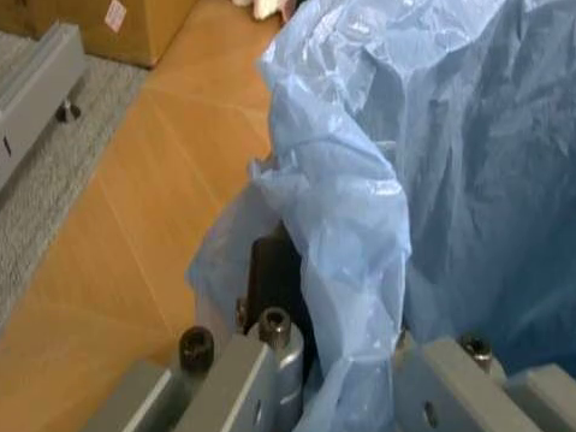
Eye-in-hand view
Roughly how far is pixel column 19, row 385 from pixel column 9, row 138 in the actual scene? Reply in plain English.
Close to 0.275 meters.
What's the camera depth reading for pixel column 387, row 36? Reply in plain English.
The depth is 0.118 meters.
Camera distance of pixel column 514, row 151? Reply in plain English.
Pixel column 514, row 151 sits about 0.175 meters away.
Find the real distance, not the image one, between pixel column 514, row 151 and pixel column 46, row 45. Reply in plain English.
0.688 meters or so.
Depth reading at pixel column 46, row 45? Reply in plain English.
The camera is 0.618 meters from pixel column 46, row 45.
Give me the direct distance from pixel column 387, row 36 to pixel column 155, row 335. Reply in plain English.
roughly 0.444 meters
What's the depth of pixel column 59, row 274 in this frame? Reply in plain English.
Pixel column 59, row 274 sits about 0.509 meters away.
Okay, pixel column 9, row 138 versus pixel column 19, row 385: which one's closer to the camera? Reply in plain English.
Pixel column 19, row 385, it seems.
